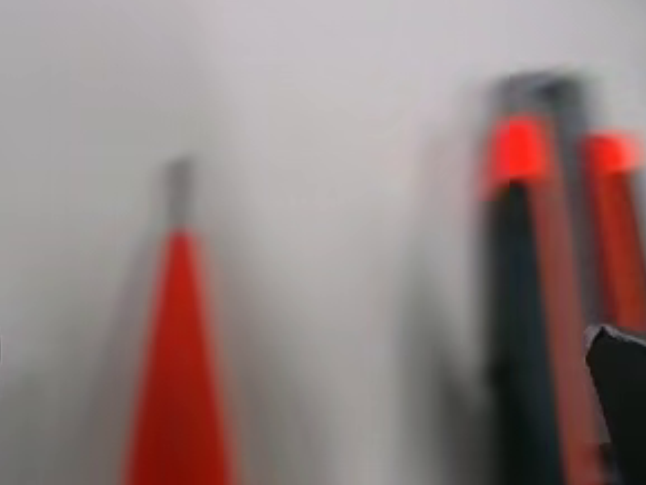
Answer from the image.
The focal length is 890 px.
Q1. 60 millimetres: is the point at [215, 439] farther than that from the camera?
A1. Yes

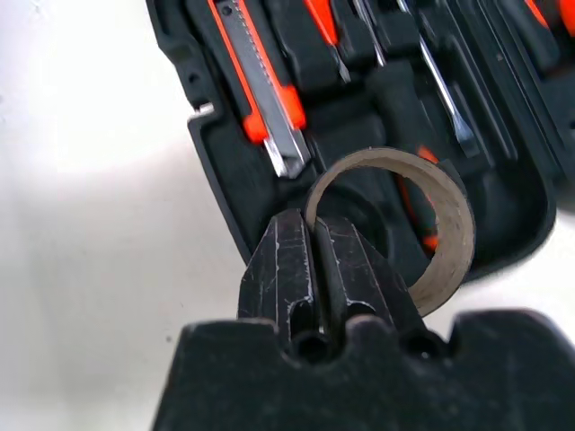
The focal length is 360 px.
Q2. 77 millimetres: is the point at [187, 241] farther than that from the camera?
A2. Yes

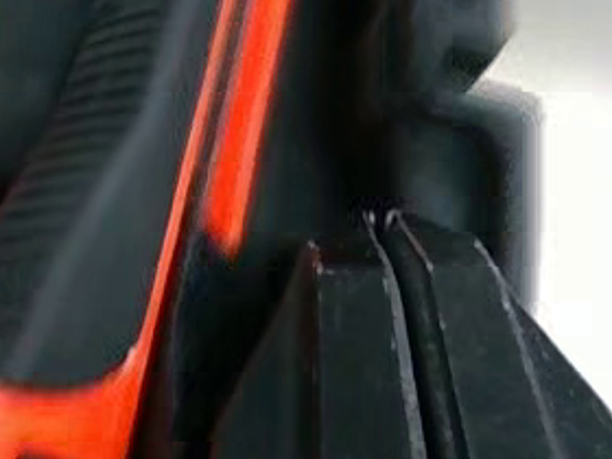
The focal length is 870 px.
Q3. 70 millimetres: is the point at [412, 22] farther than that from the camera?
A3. Yes

